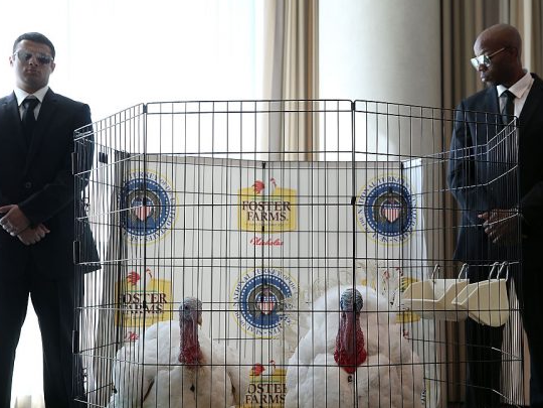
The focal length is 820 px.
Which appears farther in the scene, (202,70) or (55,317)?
(202,70)

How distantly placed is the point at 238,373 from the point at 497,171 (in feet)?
4.23

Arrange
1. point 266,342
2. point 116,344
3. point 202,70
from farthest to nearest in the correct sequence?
point 202,70 → point 266,342 → point 116,344

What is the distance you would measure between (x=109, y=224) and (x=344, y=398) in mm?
1128

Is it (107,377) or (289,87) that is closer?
(107,377)

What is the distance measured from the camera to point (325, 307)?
3215 mm

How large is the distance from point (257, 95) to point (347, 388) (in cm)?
237

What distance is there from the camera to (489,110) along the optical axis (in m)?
3.49

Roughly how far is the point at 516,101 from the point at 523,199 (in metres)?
0.47

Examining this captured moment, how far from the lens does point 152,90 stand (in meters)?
4.63

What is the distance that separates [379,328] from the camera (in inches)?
124

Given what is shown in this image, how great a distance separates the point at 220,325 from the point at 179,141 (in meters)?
1.29

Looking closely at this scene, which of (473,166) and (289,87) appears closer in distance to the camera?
(473,166)

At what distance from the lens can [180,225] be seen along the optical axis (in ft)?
12.3

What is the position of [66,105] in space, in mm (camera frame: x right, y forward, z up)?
(-906, 3650, 436)

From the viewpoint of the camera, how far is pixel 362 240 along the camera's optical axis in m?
3.86

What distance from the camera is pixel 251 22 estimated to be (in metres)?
4.99

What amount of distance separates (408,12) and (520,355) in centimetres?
254

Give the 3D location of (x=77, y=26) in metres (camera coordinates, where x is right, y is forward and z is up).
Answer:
(-1.05, 4.45, 0.96)

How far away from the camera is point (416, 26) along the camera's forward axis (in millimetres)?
4955

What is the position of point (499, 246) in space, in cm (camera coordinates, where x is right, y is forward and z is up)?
(89, 321, -16)

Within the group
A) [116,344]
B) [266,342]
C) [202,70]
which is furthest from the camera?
[202,70]

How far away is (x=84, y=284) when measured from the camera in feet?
11.3
